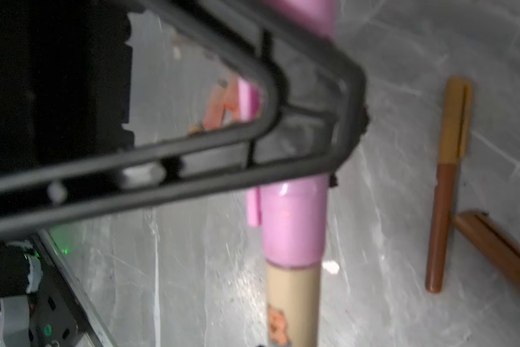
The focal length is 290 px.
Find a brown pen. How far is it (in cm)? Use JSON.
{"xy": [457, 91], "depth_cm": 19.8}
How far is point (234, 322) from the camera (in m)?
0.241
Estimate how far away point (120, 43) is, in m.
0.075
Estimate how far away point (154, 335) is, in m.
0.265
